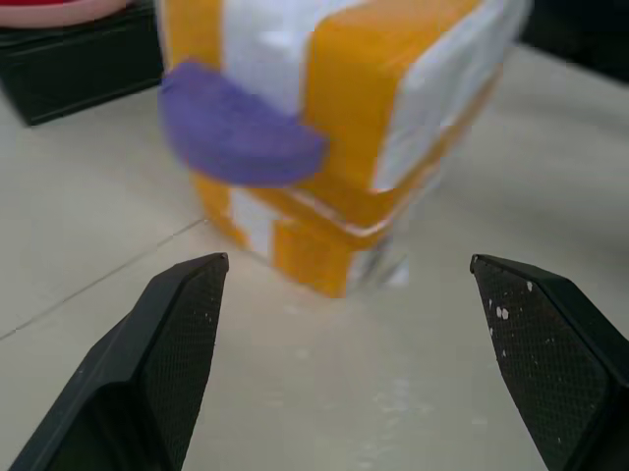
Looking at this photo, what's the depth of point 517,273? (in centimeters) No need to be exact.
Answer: 8 centimeters.
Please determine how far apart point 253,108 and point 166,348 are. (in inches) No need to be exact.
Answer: 6 inches.
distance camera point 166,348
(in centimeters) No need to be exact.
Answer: 6 centimeters.
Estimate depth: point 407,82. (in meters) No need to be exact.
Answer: 0.15 meters.
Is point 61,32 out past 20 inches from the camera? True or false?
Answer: False.
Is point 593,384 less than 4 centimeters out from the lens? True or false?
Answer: False.
